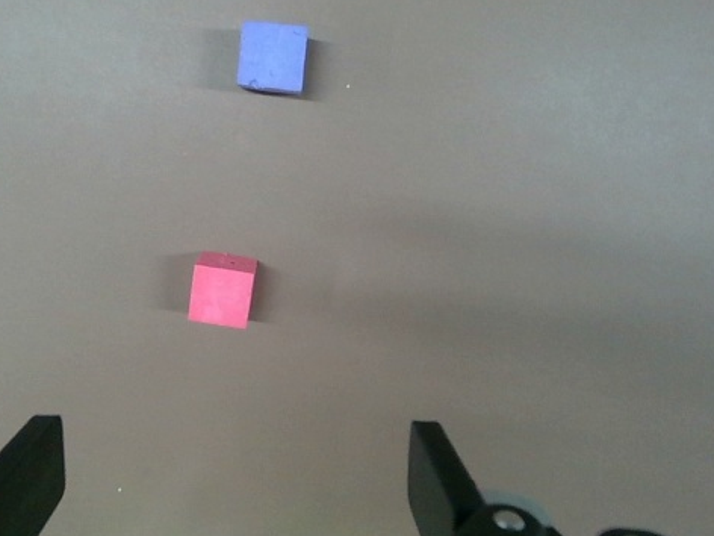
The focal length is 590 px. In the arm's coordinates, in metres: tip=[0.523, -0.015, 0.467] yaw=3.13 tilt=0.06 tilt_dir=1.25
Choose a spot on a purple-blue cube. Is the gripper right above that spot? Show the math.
Purple-blue cube: pixel (271, 47)
Where the gripper would land: (272, 228)
Gap right in the picture ≈ 0.003 m
Gap up in the picture ≈ 0.178 m
Picture right, in the arm's axes = (cos(yaw), sin(yaw)) = (cos(3.13), sin(3.13)) = (-1.000, 0.012)
Picture up, in the arm's axes = (-sin(yaw), cos(yaw)) = (-0.012, -1.000)
Move = gap right · picture right + gap up · picture up = 0.003 · (-1.000, 0.012) + 0.178 · (-0.012, -1.000) = (-0.005, -0.178) m
Target = tip + move = (0.523, -0.015) + (-0.005, -0.178) = (0.518, -0.193) m
Length of the move = √((-0.005)² + (-0.178)²) = 0.178 m
Lined up (within 0.02 m)? 0.178 ≥ 0.02, so no
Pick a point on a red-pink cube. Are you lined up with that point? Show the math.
Red-pink cube: pixel (224, 277)
Where the gripper would land: (272, 228)
Gap right in the picture ≈ -0.048 m
Gap up in the picture ≈ -0.042 m
Picture right, in the arm's axes = (cos(yaw), sin(yaw)) = (cos(3.13), sin(3.13)) = (-1.000, 0.012)
Picture up, in the arm's axes = (-sin(yaw), cos(yaw)) = (-0.012, -1.000)
Move = gap right · picture right + gap up · picture up = -0.048 · (-1.000, 0.012) + (-0.042) · (-0.012, -1.000) = (0.049, 0.041) m
Target = tip + move = (0.523, -0.015) + (0.049, 0.041) = (0.572, 0.026) m
Length of the move = √(0.049² + 0.041²) = 0.064 m
Lined up (within 0.02 m)? 0.064 ≥ 0.02, so no
